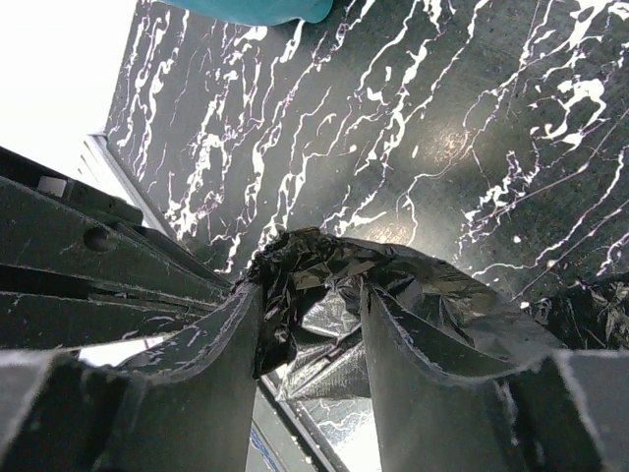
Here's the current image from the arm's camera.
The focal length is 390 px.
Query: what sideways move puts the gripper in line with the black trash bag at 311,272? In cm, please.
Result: Just about 0.1 centimeters left.
